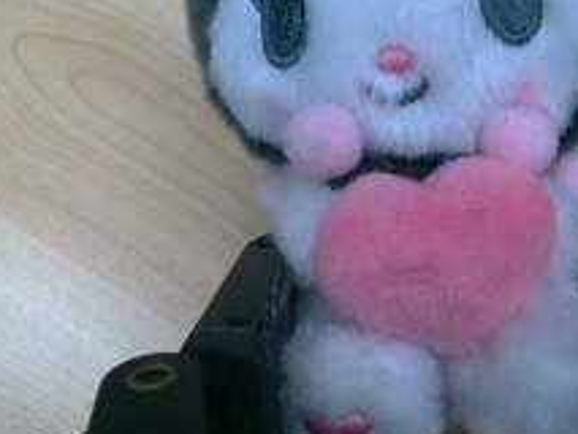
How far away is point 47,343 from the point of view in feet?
0.598

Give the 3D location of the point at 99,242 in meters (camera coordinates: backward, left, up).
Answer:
(-0.185, 0.055, -0.008)

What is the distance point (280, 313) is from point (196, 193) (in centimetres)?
10.9

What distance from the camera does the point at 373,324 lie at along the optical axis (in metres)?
0.068

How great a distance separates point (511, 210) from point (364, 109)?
2.1 centimetres

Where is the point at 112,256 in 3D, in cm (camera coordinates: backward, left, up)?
(-18.4, 5.1, -1.2)

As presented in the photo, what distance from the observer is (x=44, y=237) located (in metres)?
0.187

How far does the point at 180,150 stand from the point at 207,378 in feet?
0.400

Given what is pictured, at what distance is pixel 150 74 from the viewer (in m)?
0.192

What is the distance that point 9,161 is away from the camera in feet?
0.631

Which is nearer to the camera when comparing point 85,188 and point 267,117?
point 267,117

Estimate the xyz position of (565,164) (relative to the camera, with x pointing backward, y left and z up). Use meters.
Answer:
(-0.072, -0.036, 0.007)

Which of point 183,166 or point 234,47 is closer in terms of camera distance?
point 234,47

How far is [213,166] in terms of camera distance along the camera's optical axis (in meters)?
0.185

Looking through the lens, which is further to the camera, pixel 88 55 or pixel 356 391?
pixel 88 55

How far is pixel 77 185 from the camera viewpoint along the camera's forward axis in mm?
189

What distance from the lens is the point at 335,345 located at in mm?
72

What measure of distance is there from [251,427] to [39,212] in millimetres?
136

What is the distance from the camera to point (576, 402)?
2.48 inches

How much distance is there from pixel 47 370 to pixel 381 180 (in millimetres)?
147
